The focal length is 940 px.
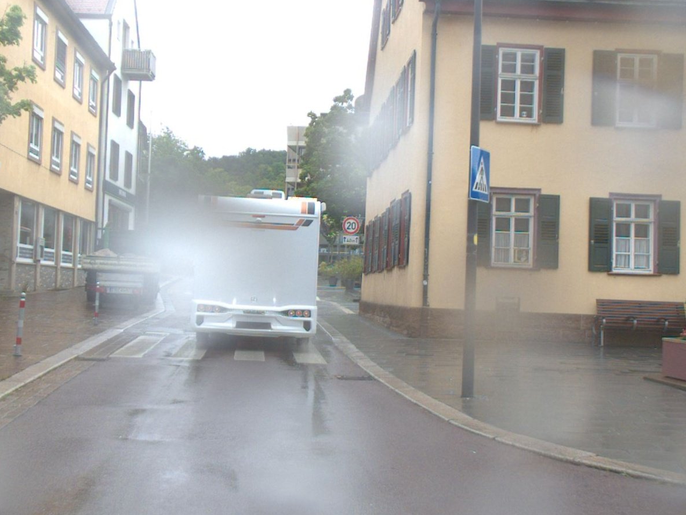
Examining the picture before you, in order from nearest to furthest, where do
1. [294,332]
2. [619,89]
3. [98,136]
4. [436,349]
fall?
[294,332] → [436,349] → [619,89] → [98,136]

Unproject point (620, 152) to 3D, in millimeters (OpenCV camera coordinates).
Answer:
(6088, -2188, 20934)

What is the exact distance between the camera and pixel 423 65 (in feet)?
67.8

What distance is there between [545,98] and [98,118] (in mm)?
27559

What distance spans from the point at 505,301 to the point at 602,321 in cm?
232

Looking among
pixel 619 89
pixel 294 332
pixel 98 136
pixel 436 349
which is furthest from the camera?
pixel 98 136

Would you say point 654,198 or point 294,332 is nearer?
point 294,332

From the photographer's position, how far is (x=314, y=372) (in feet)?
53.5

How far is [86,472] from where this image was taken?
22.2 ft

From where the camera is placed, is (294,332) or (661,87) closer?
(294,332)

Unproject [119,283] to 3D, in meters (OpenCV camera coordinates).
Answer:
(-6.25, 0.68, 25.92)

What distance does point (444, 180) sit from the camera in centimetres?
2060

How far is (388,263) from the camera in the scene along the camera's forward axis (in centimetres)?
2500

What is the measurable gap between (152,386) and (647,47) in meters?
14.5

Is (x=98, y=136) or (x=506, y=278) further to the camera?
(x=98, y=136)

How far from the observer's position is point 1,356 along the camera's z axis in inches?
469

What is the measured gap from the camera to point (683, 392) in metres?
13.1

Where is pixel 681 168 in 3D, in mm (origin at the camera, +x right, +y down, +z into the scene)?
(7436, -1876, 21015)

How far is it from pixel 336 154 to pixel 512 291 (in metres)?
17.7

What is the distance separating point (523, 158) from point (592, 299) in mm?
3300

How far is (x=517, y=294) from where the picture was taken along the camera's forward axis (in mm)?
20616

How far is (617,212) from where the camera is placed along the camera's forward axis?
2098 cm

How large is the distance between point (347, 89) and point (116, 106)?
14.7 metres
